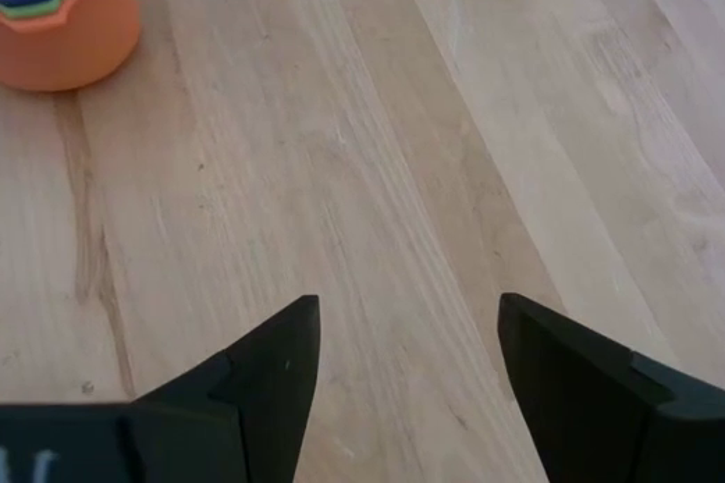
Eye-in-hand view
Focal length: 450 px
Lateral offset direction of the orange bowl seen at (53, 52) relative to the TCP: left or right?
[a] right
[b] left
b

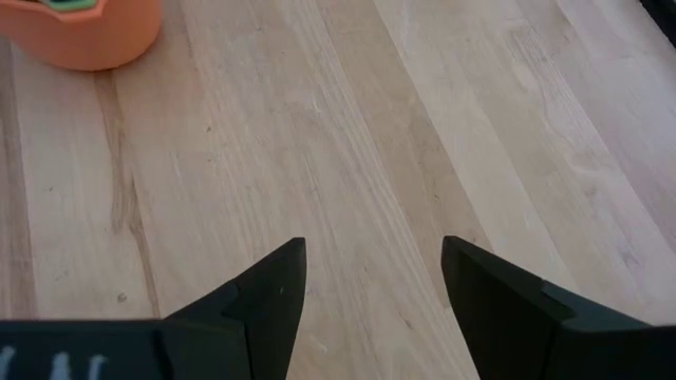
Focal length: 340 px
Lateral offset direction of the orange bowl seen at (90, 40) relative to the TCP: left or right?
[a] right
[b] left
b

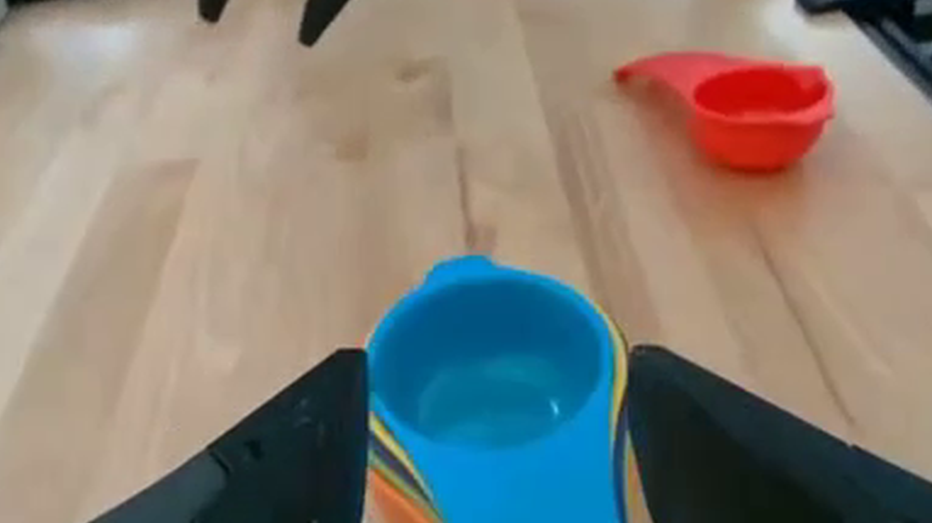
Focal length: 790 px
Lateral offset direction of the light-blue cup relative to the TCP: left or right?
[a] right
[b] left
a

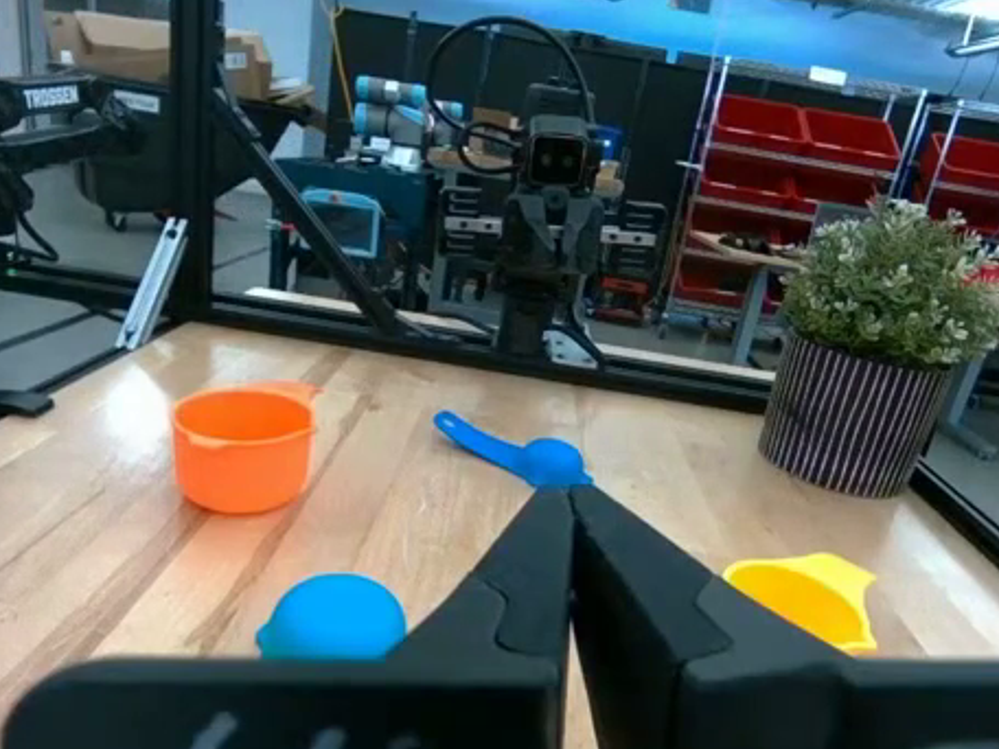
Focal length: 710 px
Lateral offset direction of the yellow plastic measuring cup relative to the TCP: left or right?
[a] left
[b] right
b

